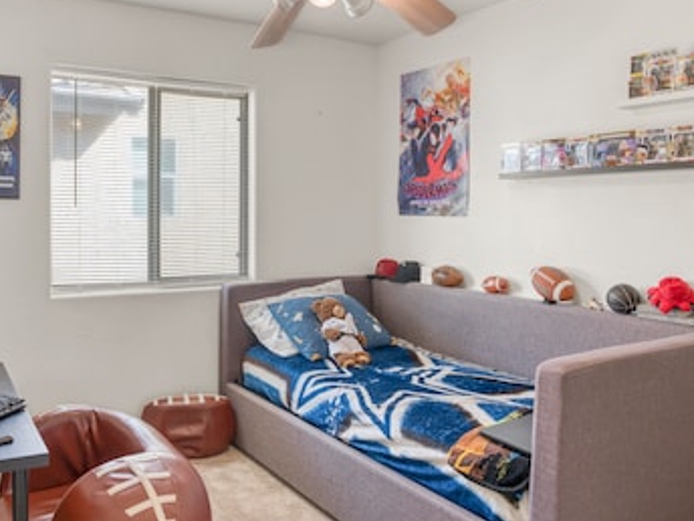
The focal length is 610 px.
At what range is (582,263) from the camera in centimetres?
322

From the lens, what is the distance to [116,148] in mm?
3359

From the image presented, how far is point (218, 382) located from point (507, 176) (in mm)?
2044

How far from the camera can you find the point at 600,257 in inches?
124

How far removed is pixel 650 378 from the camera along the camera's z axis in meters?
2.21

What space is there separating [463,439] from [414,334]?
1567mm

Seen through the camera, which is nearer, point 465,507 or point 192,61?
point 465,507

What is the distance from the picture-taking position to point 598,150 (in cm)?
304

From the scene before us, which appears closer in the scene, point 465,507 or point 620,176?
point 465,507

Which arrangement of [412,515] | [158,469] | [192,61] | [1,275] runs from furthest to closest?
1. [192,61]
2. [1,275]
3. [412,515]
4. [158,469]

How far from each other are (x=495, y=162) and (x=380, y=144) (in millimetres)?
975

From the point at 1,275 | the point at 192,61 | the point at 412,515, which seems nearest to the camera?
the point at 412,515

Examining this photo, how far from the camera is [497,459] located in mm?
2188

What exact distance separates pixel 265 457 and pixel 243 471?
14cm

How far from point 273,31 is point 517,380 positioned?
2020 mm

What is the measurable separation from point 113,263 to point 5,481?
1.45 meters

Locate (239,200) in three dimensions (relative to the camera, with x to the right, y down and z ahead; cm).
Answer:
(-71, -39, 390)

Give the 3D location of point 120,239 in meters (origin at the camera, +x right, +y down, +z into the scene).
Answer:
(-1.34, -0.12, 3.43)

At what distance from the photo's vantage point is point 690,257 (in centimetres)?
285

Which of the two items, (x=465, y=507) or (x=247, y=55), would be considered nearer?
(x=465, y=507)

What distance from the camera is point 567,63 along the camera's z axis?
3232 mm

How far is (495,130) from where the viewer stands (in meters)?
3.59

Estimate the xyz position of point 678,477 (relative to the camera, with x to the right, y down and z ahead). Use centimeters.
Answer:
(110, 73, 237)
